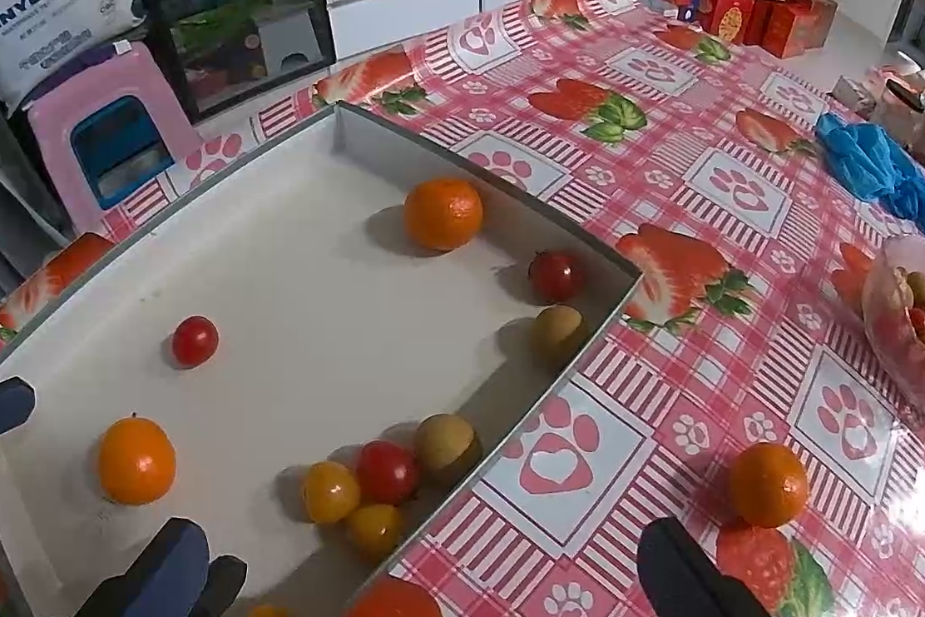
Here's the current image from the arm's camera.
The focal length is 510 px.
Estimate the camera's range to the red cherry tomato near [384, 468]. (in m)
0.184 m
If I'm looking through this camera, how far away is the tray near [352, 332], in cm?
23.8 cm
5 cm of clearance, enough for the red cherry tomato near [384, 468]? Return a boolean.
true
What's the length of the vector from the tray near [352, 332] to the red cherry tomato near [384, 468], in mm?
79 mm
